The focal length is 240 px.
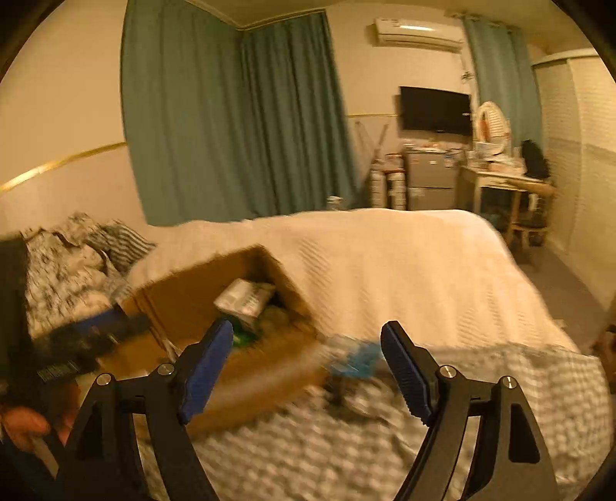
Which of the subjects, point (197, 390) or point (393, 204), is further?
point (393, 204)

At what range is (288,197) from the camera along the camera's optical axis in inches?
97.89

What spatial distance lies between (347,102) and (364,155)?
550 millimetres

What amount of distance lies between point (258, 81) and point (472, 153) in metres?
2.160

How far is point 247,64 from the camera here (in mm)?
1740

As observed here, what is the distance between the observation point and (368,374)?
278 mm

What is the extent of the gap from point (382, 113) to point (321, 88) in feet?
2.014

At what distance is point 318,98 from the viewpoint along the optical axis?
1.892 metres

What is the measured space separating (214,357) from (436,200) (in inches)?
81.10

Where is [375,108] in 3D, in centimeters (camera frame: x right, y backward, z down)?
(62.0, -180.5, -136.8)

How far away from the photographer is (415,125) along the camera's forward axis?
174.8cm

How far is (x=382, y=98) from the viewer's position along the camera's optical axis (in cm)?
173.4

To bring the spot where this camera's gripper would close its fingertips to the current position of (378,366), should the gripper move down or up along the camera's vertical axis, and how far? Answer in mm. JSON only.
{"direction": "down", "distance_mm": 104}

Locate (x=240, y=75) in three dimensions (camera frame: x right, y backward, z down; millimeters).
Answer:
(-648, -1749, -1774)

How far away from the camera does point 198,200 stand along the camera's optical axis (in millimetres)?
1424

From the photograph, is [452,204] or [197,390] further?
[452,204]

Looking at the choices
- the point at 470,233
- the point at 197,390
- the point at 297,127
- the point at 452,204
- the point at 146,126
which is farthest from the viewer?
the point at 297,127

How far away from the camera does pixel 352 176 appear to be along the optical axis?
2.162 metres

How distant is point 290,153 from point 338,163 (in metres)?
0.503

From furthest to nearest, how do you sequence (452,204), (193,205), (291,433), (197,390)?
1. (452,204)
2. (193,205)
3. (291,433)
4. (197,390)

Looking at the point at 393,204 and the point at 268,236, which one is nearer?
the point at 268,236

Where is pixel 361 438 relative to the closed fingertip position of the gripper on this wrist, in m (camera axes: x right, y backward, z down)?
(0.065, -0.096, 0.184)

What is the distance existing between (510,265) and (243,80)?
2.526 m

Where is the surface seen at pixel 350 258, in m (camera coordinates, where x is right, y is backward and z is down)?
(0.089, -0.492, 0.001)

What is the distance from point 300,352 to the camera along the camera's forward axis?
21.4cm

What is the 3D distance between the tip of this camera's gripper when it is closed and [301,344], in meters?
0.093

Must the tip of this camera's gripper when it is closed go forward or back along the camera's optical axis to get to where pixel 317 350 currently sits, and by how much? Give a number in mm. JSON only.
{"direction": "forward", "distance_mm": 96}
